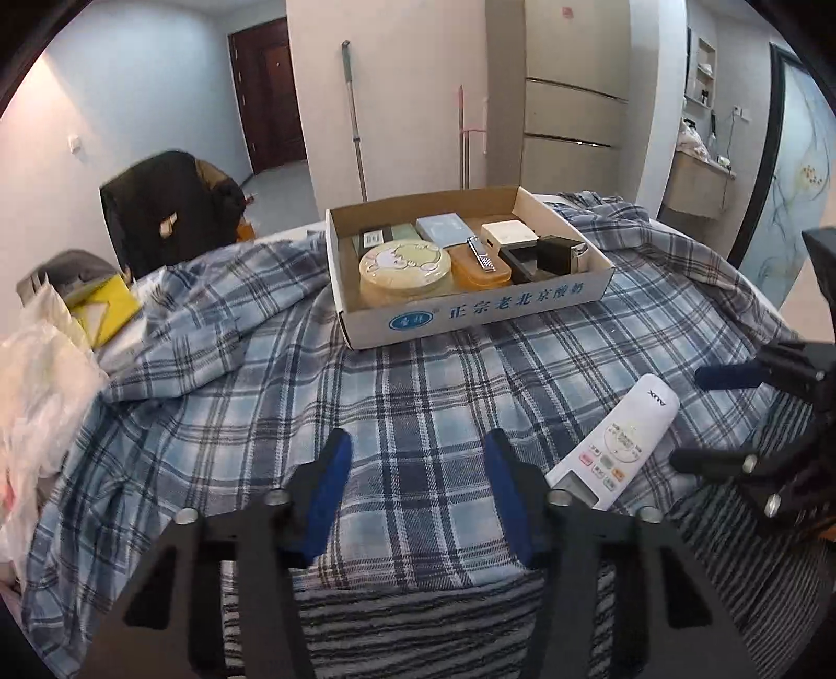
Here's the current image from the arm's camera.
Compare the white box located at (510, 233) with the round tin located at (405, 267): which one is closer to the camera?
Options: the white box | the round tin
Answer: the round tin
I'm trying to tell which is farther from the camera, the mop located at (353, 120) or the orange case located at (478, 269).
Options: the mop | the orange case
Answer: the mop
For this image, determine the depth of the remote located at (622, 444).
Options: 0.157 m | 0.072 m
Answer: 0.157 m
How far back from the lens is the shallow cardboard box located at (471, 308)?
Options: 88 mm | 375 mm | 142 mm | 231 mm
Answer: 231 mm
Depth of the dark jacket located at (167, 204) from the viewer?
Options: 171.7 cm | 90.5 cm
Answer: 90.5 cm
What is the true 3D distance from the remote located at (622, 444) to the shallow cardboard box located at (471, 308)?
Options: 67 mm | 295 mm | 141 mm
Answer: 141 mm
